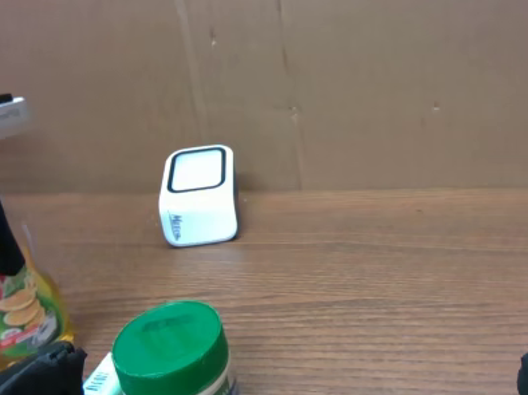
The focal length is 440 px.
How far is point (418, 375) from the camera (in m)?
0.321
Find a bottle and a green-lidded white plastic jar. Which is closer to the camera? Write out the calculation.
Bottle: at (8, 307), depth ≈ 30.6 cm
Green-lidded white plastic jar: at (172, 354), depth ≈ 24.9 cm
Depths: 24.9 < 30.6
Closer: green-lidded white plastic jar
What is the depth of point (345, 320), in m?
0.384
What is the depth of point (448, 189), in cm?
61.0
